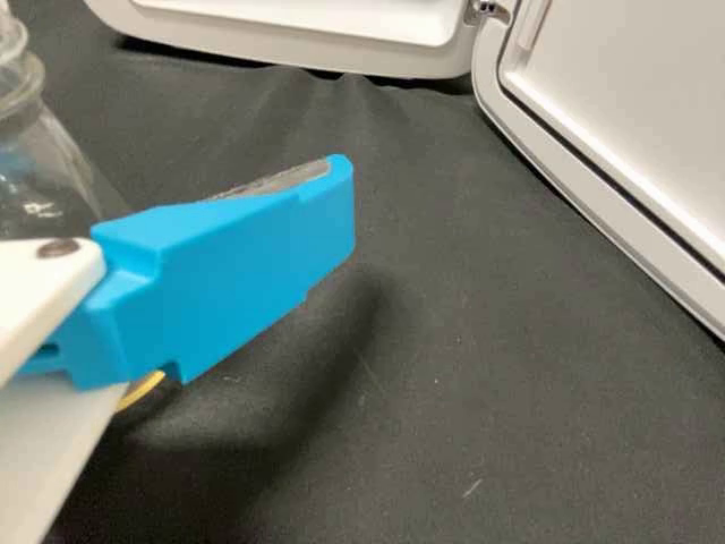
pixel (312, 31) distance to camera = 0.325 m
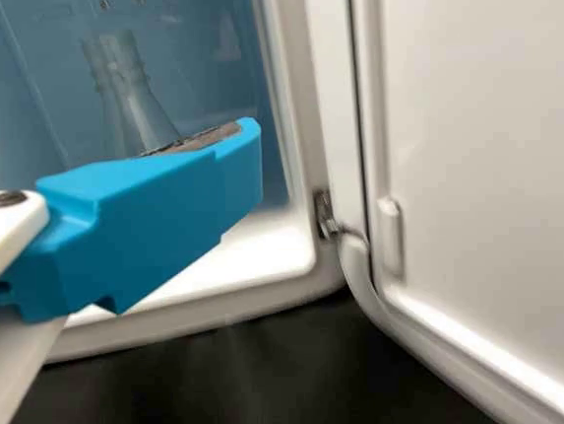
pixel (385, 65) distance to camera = 0.173 m
